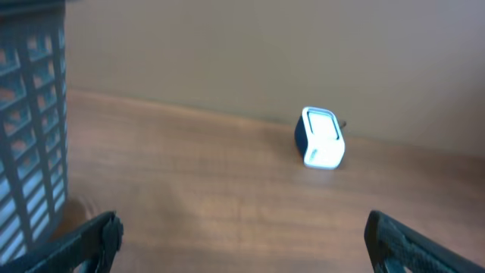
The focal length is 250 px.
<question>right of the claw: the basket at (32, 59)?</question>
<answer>No</answer>
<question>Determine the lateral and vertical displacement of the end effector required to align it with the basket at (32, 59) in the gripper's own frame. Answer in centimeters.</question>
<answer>The gripper should go 15.9 centimeters left and 4.4 centimeters up.</answer>
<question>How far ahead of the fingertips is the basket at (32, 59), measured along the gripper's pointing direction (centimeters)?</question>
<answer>12.1 centimeters in the pointing direction.</answer>
